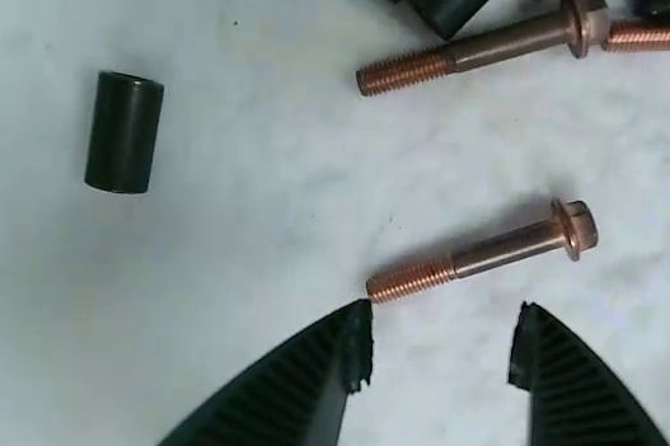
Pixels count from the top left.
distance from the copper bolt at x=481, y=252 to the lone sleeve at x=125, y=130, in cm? About 11.0 cm.
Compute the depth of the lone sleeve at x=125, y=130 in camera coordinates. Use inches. About 6.4 in.
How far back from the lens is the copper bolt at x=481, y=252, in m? About 0.178 m.
